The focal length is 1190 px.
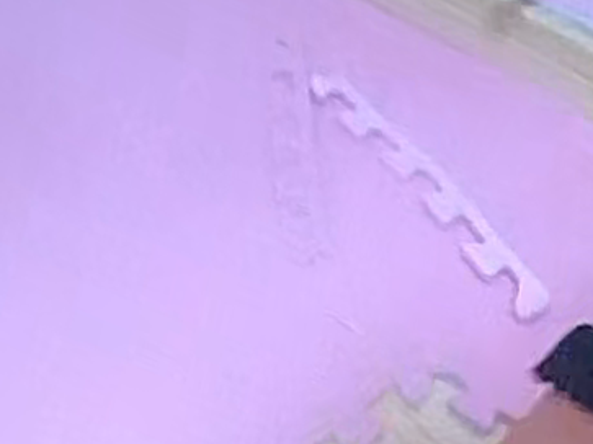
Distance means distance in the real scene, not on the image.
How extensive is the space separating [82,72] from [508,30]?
1.199ft

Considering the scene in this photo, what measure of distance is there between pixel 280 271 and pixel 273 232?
41mm

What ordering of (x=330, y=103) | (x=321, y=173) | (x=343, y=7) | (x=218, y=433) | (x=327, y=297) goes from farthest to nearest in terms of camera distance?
(x=343, y=7)
(x=330, y=103)
(x=321, y=173)
(x=327, y=297)
(x=218, y=433)

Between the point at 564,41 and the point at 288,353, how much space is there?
391 mm

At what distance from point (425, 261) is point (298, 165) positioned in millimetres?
136

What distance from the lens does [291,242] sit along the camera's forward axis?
84.1cm

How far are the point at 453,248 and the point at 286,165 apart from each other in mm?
147

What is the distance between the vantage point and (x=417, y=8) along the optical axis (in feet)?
3.522

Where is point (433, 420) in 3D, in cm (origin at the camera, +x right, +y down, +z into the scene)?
(8.6, 12.4, 74.0)

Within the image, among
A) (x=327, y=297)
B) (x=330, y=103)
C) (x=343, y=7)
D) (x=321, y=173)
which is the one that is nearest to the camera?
(x=327, y=297)

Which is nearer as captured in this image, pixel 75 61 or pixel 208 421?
pixel 208 421

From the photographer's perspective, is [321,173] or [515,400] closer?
[515,400]

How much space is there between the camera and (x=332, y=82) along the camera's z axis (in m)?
1.013

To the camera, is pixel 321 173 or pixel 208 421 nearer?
pixel 208 421

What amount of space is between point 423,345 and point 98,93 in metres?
0.391

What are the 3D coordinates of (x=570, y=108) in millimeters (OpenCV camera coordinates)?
(228, -95, 980)

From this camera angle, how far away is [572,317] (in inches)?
30.95

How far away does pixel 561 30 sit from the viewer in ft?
3.200

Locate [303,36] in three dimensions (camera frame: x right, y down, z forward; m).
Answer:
(0.006, -0.166, 1.072)

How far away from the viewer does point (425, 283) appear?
2.681 ft

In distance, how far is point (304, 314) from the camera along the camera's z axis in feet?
2.590

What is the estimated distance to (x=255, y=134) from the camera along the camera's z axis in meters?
0.935

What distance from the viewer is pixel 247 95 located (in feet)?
3.224
